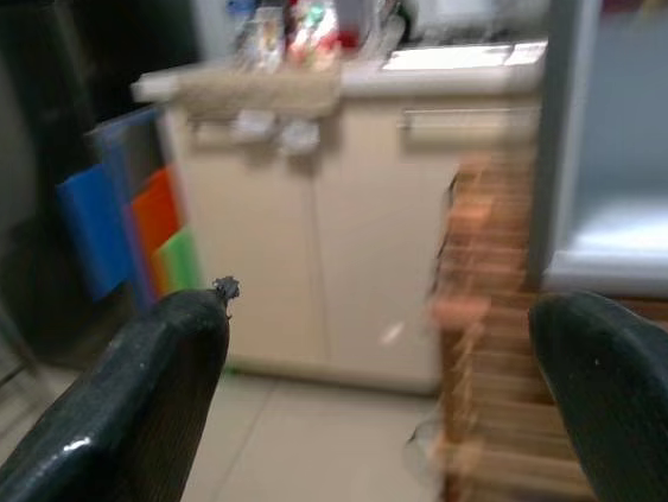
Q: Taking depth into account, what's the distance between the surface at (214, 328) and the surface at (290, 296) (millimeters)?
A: Somewhere around 856 mm.
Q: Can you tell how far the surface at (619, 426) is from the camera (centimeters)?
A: It's about 7.0 cm away.
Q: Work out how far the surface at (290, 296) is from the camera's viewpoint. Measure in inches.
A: Depth: 36.9 in.
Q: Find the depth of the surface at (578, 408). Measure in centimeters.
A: 8.1 cm or so.
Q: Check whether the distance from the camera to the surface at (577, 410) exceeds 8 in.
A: no
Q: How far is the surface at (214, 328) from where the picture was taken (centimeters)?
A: Depth: 8.5 cm.
